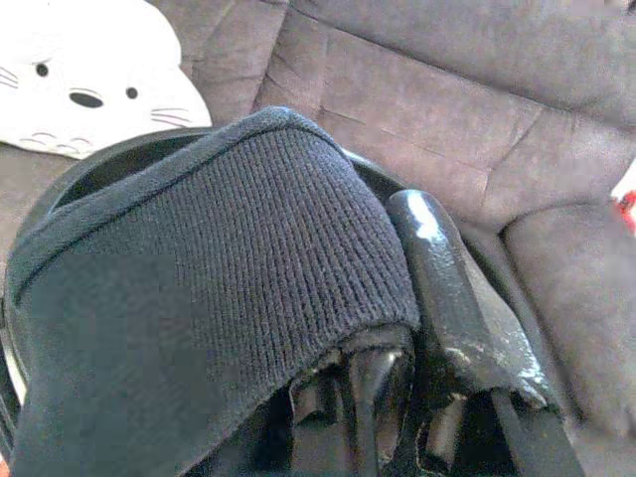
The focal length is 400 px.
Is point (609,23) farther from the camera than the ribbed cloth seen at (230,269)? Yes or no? yes
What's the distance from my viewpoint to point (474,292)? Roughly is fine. ~62 mm
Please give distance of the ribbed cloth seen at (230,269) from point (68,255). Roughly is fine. ~48 mm
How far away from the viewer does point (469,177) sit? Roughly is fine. ~923 mm
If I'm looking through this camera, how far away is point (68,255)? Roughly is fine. ~96 mm
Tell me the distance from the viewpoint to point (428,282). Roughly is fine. ~62 mm
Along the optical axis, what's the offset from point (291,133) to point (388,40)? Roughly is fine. ~792 mm
